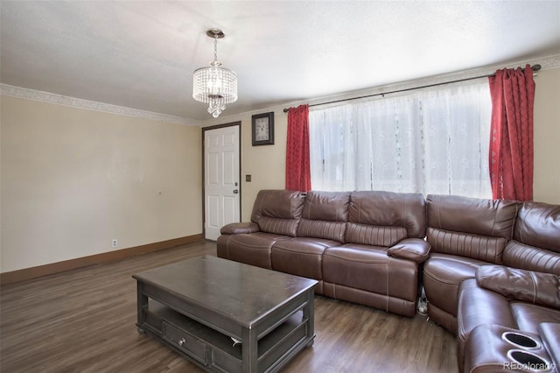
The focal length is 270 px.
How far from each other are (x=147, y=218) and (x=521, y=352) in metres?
4.65

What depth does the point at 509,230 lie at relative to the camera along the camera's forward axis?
2.32m

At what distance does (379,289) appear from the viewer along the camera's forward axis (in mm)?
2393

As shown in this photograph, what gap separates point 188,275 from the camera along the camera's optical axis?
212 centimetres

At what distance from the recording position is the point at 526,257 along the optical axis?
80.0 inches

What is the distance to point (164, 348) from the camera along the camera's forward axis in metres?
1.91

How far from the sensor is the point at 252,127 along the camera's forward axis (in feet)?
14.6

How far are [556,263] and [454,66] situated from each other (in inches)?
75.4

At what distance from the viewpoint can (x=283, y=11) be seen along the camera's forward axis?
1.78 meters

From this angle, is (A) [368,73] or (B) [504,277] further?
(A) [368,73]

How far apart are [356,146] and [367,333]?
7.04 ft

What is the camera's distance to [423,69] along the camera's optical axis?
276 cm

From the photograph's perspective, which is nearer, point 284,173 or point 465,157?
point 465,157

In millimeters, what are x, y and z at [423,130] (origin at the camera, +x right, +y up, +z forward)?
(1608, 621, 2994)

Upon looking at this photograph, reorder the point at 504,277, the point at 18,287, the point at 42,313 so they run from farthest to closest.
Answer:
the point at 18,287 > the point at 42,313 > the point at 504,277

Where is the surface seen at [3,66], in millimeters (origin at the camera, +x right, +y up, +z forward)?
(-2674, 1166, 2596)

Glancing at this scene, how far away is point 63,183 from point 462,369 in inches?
178

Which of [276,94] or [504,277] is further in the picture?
[276,94]

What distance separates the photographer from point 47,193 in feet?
11.3

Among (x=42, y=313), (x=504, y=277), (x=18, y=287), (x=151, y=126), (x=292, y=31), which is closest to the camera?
(x=504, y=277)

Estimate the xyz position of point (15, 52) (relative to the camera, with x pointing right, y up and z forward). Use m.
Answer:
(-2.28, 1.16, 2.31)

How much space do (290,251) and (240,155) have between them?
2.28 m

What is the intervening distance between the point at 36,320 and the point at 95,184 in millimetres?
2043
